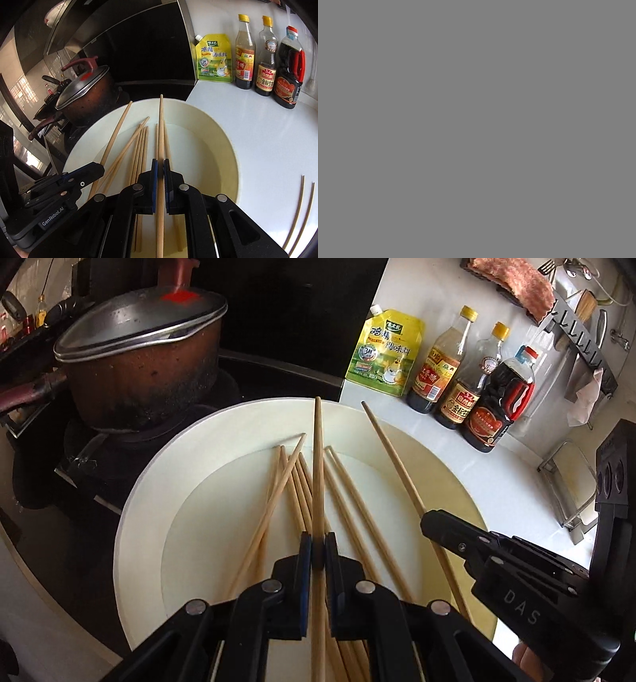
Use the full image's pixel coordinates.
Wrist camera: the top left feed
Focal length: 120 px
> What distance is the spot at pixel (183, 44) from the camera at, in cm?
Roughly 29.2 cm.
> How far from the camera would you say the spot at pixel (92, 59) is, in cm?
26.5 cm, roughly.
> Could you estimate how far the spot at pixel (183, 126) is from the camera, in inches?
Estimated at 9.3 in.
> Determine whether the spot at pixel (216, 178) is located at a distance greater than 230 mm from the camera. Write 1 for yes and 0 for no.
0
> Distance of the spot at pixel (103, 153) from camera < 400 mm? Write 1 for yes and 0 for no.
1
